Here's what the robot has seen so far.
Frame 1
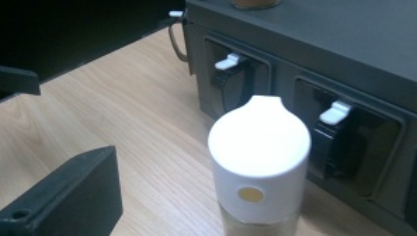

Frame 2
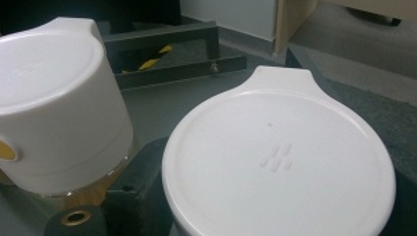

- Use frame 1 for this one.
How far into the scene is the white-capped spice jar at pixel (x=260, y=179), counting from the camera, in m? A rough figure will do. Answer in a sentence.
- Along the camera's viewing axis, the white-capped spice jar at pixel (x=260, y=179) is 0.17 m out.
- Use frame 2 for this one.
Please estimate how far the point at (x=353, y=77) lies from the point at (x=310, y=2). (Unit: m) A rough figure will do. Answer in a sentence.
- Measured point to point, the point at (x=353, y=77) and the point at (x=310, y=2) are 0.64 m apart.
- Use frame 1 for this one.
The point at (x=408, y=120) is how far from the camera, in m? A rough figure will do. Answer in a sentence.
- From where the picture was taken, the point at (x=408, y=120) is about 0.19 m away.
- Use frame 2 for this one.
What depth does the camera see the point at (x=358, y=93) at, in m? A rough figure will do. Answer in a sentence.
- The picture puts the point at (x=358, y=93) at a depth of 1.43 m.
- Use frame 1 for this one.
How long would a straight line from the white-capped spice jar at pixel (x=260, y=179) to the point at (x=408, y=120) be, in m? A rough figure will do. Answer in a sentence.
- The distance of the white-capped spice jar at pixel (x=260, y=179) from the point at (x=408, y=120) is about 0.11 m.
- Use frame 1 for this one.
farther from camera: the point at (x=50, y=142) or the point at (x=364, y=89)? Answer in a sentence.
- Of the point at (x=50, y=142) and the point at (x=364, y=89), the camera is farther from the point at (x=50, y=142).
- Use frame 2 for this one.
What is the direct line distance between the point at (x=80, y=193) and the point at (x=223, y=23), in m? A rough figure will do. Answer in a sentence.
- The distance separating the point at (x=80, y=193) and the point at (x=223, y=23) is roughly 1.74 m.
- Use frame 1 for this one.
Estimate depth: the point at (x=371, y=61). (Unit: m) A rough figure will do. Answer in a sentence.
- The point at (x=371, y=61) appears at a camera distance of 0.20 m.
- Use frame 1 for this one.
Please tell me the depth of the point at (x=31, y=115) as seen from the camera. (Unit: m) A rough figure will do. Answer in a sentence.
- Seen from the camera, the point at (x=31, y=115) lies at a depth of 0.48 m.
